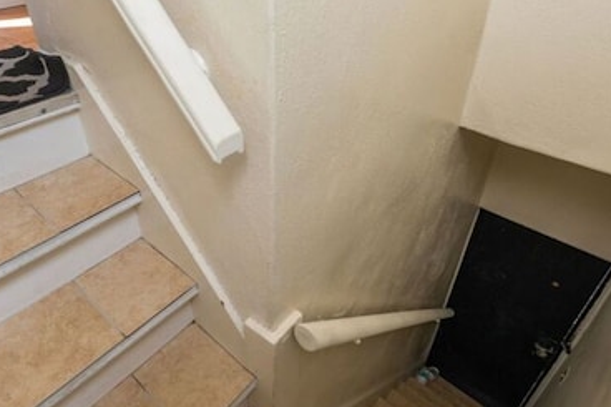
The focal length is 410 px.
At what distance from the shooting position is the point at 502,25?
1209 mm

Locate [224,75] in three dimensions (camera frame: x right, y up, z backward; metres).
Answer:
(-0.14, 0.23, -0.68)

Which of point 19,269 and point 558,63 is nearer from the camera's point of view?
point 19,269

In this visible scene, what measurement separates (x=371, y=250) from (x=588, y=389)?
3.91 feet

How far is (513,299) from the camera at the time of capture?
8.89ft

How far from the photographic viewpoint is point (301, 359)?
1235 millimetres

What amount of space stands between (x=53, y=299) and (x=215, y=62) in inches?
32.5

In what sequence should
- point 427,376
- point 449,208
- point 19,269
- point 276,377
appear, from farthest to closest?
point 427,376 → point 449,208 → point 276,377 → point 19,269

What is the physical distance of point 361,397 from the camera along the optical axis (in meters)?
2.10

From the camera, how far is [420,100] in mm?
1125

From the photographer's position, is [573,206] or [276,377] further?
[573,206]

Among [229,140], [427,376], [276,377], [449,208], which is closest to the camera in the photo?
[229,140]

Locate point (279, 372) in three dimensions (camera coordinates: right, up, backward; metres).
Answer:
(-0.08, -0.46, -1.13)

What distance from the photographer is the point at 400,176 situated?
1257 mm

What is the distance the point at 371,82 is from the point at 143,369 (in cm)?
99

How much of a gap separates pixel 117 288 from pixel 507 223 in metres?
2.17

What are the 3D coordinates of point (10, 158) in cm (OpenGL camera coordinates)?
(-85, 13, -109)

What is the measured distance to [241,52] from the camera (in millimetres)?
629

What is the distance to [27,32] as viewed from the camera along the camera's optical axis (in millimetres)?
1703

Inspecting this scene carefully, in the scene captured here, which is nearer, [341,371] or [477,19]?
[477,19]

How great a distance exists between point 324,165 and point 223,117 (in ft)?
0.93

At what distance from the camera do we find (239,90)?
2.21 ft

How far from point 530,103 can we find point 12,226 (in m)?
1.53
